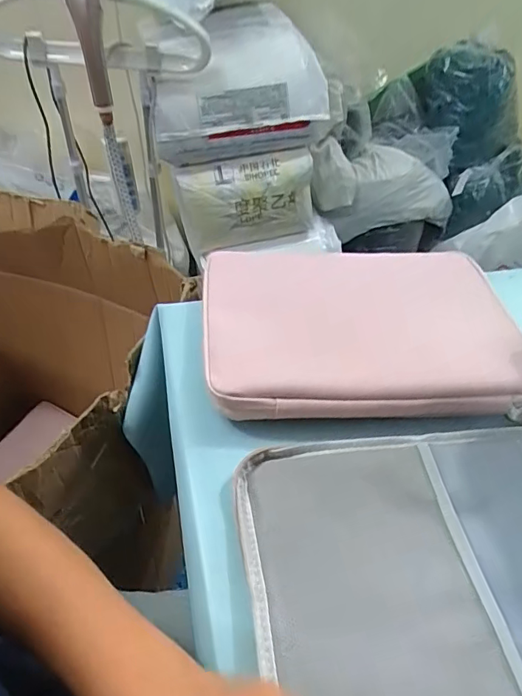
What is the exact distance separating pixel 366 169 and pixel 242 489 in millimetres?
1120

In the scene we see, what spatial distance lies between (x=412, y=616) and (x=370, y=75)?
140.7 centimetres

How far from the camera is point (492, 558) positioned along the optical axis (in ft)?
1.091

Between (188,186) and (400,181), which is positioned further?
(400,181)

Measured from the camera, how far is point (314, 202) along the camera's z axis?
1208 millimetres

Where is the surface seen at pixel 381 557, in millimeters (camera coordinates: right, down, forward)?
(83, 144, 323)

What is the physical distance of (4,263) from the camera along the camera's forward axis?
0.831 meters

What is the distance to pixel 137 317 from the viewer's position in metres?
0.888

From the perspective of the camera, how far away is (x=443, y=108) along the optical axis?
1.445m

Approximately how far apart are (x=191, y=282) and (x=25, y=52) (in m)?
0.490

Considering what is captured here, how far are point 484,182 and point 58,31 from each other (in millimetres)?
1184

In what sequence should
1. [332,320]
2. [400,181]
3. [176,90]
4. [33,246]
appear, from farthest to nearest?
[400,181]
[176,90]
[33,246]
[332,320]

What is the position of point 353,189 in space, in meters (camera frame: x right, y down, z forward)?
(0.232, -0.396, 1.247)

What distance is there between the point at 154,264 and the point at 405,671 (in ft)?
1.967

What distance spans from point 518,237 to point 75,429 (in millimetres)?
1258

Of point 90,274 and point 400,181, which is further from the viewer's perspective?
point 400,181

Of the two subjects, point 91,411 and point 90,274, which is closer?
point 91,411

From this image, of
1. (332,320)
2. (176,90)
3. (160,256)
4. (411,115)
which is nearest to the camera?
(332,320)

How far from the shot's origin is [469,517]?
35.4 centimetres

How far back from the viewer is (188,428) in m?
0.406

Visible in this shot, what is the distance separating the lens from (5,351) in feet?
3.273

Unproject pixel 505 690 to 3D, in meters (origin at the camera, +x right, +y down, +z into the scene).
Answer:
(0.141, 0.199, 0.272)

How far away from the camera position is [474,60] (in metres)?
1.348
